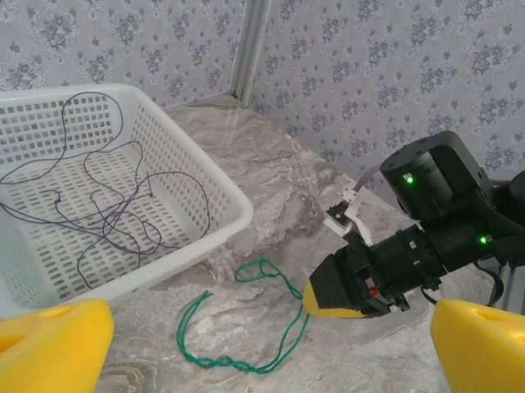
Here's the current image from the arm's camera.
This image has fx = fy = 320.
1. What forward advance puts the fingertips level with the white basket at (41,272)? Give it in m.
Projected onto the approach axis, the distance from the fingertips to the white basket at (41,272) comes to 0.225 m.
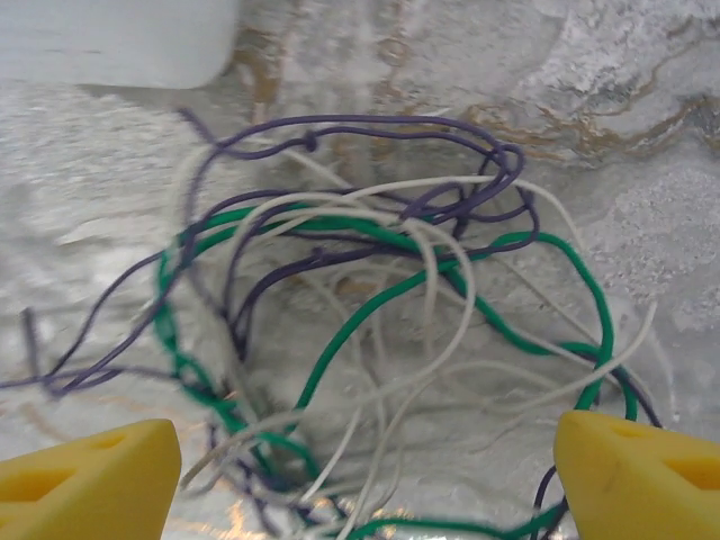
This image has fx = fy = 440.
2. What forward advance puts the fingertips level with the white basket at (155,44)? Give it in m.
Projected onto the approach axis, the distance from the fingertips to the white basket at (155,44) comes to 0.111 m.
